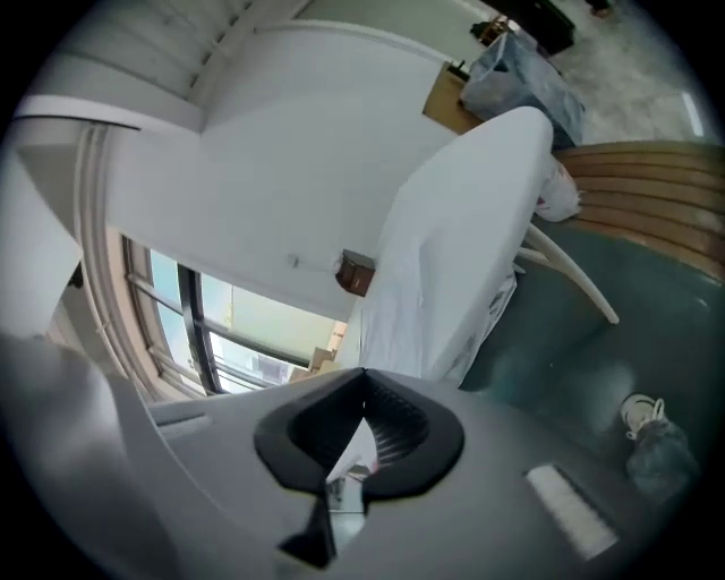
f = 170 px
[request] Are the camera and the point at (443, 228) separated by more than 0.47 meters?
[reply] no
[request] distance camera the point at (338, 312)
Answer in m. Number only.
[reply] 1.37
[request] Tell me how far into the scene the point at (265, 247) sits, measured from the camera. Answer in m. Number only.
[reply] 1.17
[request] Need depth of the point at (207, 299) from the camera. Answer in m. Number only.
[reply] 1.67
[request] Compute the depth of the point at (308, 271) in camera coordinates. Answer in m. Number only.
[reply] 1.26
